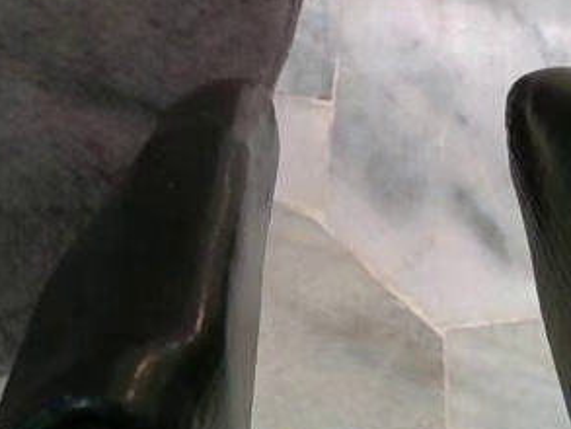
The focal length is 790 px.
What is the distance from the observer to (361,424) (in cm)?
65.1

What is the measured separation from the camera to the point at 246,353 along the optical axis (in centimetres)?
6.8

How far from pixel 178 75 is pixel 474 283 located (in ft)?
1.90

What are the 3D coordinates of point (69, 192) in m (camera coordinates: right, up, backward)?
(-0.026, 0.003, -0.093)

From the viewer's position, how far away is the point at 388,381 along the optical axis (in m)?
0.65

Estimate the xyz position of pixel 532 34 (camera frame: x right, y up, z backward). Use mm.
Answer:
(205, 149, -630)

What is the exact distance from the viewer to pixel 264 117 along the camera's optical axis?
94mm

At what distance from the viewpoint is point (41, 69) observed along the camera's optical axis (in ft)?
0.30

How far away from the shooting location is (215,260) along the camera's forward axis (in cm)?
6.4

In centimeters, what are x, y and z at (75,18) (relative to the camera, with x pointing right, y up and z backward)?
(-2.5, 2.3, -9.0)

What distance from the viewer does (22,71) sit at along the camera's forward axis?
9.0 cm

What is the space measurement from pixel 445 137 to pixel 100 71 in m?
0.56

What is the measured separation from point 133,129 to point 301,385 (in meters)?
0.57

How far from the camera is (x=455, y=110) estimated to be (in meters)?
0.63

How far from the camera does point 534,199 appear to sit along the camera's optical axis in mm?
88
